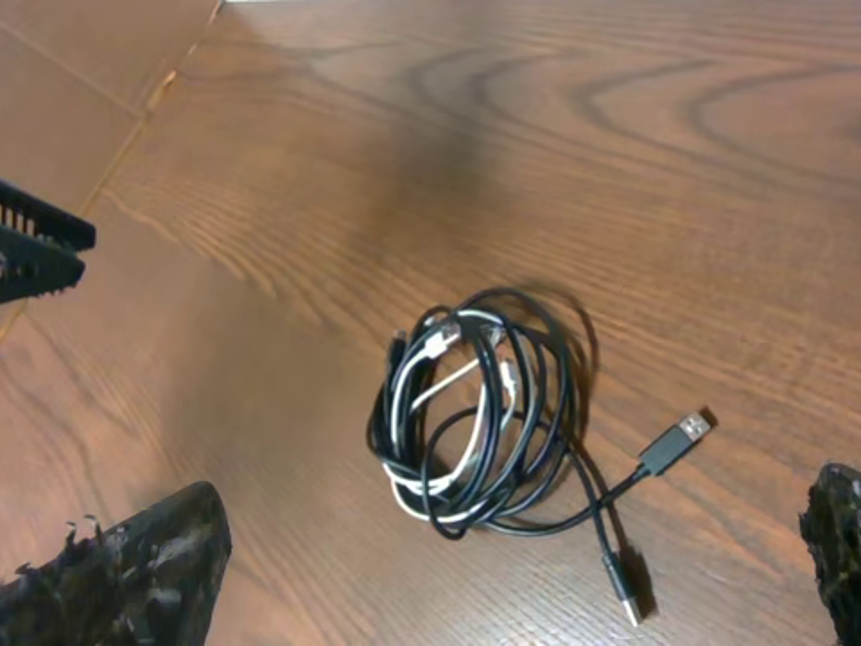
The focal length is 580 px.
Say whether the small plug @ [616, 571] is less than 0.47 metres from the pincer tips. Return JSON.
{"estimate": true}
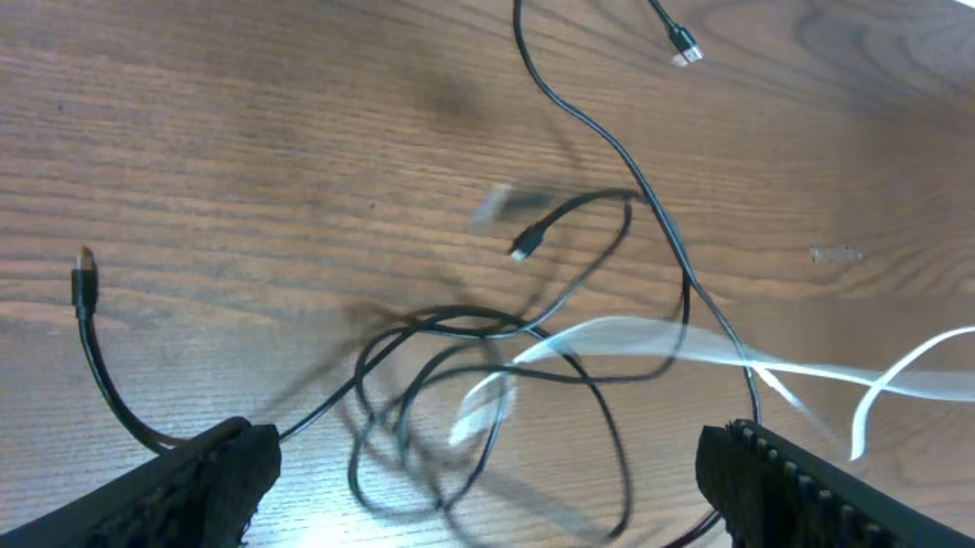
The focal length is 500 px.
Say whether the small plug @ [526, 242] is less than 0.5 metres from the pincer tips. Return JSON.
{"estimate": true}
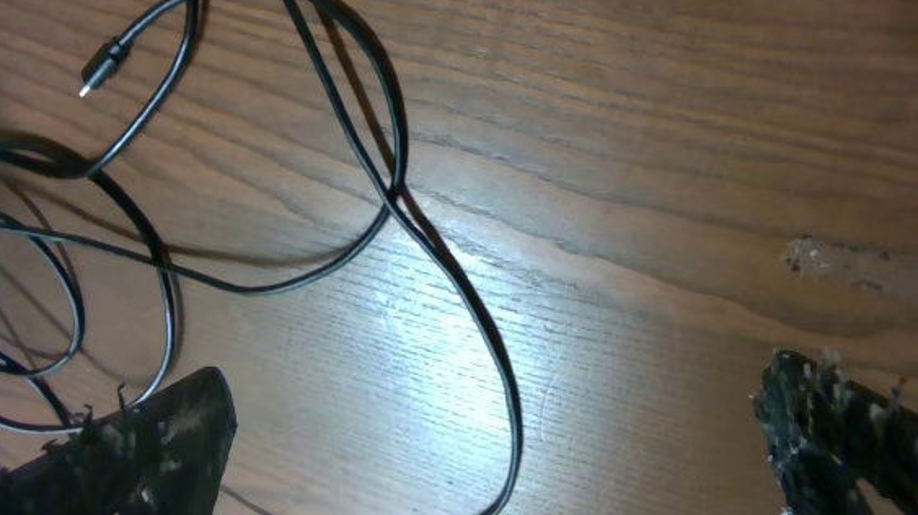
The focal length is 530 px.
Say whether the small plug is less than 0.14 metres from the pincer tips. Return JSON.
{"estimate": false}
